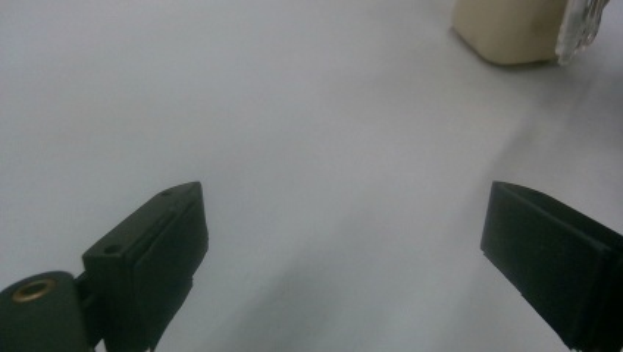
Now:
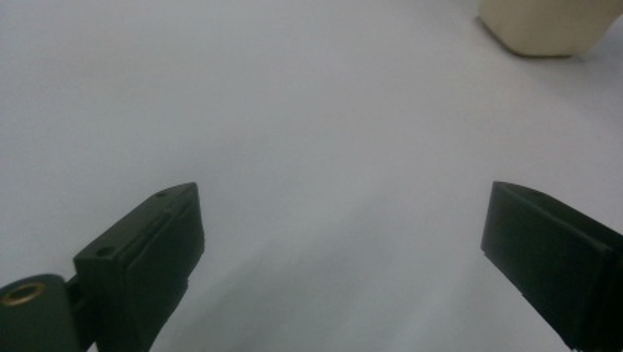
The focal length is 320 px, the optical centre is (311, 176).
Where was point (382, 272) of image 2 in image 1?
[364, 321]
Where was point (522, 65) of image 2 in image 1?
[500, 75]
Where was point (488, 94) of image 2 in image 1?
[466, 111]
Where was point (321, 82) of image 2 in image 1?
[295, 119]
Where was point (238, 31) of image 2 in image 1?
[211, 71]
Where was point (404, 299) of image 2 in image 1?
[387, 350]
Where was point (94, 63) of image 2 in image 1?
[68, 124]
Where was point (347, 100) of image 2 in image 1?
[322, 135]
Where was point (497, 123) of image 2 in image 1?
[476, 143]
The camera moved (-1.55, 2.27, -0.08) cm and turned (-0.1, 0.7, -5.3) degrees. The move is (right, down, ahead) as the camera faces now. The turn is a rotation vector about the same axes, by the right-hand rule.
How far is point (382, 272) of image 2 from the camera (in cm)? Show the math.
In image 1: (364, 321)
Lens distortion: small
With the camera's turn undone = (364, 321) rotated by (0.1, -0.7, 5.3) degrees = (346, 324)
Shift in y = 324 - 272 = 52 px
Pixels from centre = 324 - 176 = 148 px
Depth = (focal length * move down - pixels from centre * move ahead) / shift = (320 * 2.27 - 148 * (-0.08)) / 52 = (726.4 - (-11.84)) / 52 = 738.24 / 52 = 14.2 cm
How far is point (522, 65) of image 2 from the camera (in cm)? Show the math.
In image 1: (500, 75)
Lens distortion: small
With the camera's turn undone = (500, 75) rotated by (0.1, -0.7, 5.3) degrees = (503, 93)
Shift in y = 93 - 65 = 28 px
Pixels from centre = 93 - 176 = -83 px
Depth = (focal length * move down - pixels from centre * move ahead) / shift = (320 * 2.27 - (-83) * (-0.08)) / 28 = (726.4 - 6.64) / 28 = 719.76 / 28 = 25.7 cm
